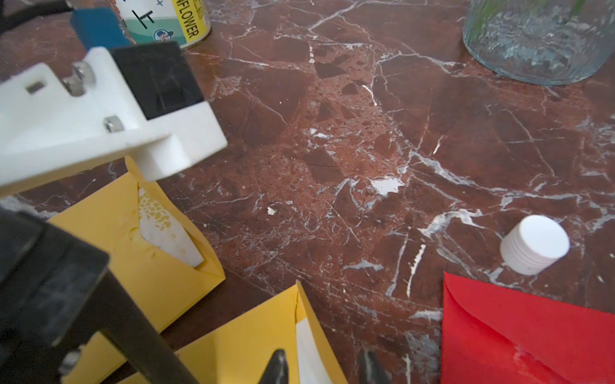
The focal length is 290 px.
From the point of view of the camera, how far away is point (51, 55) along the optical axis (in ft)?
1.006

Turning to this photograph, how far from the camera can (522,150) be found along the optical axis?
0.205 meters

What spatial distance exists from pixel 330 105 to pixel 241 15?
17.6 centimetres

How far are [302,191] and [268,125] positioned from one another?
0.068m

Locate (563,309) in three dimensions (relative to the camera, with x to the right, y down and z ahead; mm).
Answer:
(130, 56, 141)

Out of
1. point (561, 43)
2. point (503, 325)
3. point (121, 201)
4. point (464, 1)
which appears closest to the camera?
point (503, 325)

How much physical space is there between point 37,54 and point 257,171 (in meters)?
0.281

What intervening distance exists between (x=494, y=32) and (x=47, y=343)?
31.7cm

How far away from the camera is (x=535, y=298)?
14.4 centimetres

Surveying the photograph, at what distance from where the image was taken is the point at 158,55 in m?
0.112

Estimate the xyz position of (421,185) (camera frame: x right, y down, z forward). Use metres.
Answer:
(0.077, -0.004, 0.192)

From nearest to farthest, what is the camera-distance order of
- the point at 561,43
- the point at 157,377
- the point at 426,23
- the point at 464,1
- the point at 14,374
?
the point at 14,374, the point at 157,377, the point at 561,43, the point at 426,23, the point at 464,1

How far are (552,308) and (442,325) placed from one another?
57 mm

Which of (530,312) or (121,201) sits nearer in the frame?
(530,312)

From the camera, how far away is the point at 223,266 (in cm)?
16.9

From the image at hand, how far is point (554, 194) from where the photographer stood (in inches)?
7.20

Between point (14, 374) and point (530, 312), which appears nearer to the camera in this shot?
point (14, 374)

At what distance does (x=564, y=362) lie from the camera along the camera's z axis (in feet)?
0.416

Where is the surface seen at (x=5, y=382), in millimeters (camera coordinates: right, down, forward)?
(-66, 39, 67)

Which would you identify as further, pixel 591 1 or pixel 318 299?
pixel 591 1

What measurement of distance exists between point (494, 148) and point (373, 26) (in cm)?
18.1

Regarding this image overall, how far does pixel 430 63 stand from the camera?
0.879ft

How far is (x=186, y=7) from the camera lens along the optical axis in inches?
11.03
